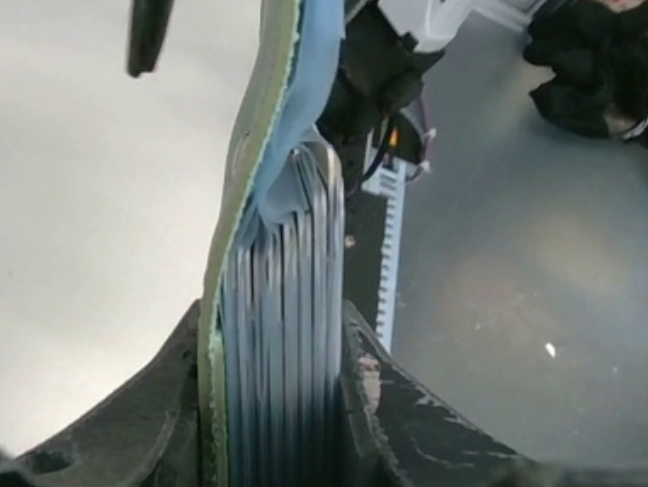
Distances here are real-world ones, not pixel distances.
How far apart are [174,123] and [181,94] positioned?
3.3 centimetres

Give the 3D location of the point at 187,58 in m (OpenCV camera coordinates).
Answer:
(-0.124, -0.167, 0.658)

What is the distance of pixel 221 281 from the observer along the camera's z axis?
0.347 ft

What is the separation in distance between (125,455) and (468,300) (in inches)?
24.70

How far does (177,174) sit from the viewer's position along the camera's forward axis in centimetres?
60.2

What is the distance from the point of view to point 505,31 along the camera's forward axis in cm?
89.8

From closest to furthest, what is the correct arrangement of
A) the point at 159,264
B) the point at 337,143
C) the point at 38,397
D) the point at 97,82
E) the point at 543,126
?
the point at 38,397 → the point at 159,264 → the point at 97,82 → the point at 337,143 → the point at 543,126

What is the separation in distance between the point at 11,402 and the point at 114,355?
76mm

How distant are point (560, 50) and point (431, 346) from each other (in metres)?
0.419

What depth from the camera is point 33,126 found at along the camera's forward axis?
558 mm

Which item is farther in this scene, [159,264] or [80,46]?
[80,46]

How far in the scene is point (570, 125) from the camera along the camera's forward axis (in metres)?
0.848

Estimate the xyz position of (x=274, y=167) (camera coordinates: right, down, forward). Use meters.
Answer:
(-0.007, -0.011, 0.108)

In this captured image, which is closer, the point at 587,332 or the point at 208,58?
the point at 208,58

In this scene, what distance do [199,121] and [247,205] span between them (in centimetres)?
54.5

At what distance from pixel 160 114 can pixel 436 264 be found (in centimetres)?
28.1

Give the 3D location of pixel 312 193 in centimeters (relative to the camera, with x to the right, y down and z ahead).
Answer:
(-0.2, -0.8, 11.6)

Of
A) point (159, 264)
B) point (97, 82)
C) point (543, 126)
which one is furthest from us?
point (543, 126)

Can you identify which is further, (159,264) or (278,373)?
(159,264)

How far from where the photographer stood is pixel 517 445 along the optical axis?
0.638 meters

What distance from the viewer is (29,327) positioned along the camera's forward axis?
0.495m

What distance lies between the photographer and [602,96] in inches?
32.96

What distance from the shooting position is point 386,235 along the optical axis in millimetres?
673
